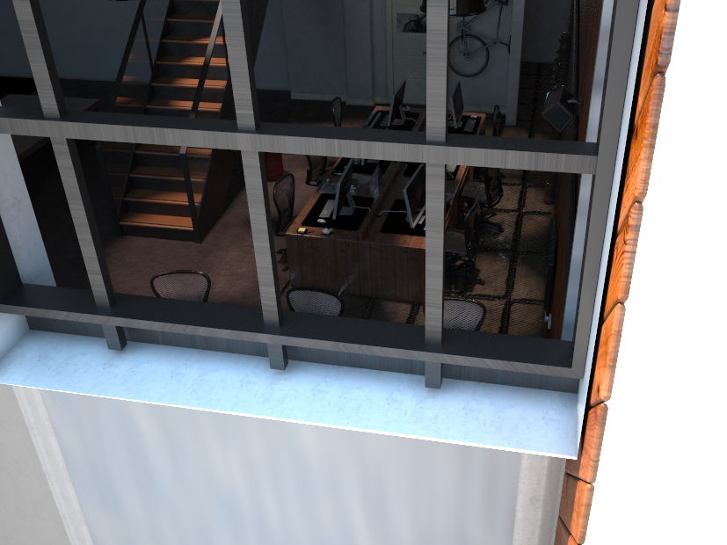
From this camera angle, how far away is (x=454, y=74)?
13.7 m

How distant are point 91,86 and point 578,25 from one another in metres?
10.8

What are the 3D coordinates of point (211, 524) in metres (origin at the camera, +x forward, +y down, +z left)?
(4.32, 1.38, 0.83)

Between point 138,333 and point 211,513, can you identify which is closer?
point 138,333

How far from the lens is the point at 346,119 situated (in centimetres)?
1380

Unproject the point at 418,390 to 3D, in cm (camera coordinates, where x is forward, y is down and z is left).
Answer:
(300, 46, -21)

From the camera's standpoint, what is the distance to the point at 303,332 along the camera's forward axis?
294cm

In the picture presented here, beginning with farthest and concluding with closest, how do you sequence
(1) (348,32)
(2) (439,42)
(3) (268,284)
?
1. (1) (348,32)
2. (3) (268,284)
3. (2) (439,42)

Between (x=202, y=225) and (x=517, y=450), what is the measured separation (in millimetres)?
8196

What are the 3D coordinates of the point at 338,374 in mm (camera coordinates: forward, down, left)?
(3109, 404, 97)

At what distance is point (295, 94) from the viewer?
1475 cm

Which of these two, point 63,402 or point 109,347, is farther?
point 63,402

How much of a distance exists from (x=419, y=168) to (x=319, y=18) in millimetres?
6055

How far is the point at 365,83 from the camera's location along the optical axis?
14179 mm

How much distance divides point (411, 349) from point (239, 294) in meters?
6.66

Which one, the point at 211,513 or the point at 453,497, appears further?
the point at 211,513

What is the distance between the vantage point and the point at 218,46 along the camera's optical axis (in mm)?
10358

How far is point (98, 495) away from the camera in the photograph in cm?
441

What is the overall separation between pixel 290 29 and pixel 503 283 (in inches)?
286

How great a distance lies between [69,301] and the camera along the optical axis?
10.4 feet

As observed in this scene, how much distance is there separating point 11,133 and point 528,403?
2.09 metres

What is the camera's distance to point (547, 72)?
15613mm

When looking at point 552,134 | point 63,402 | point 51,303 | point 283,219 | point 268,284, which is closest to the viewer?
point 268,284
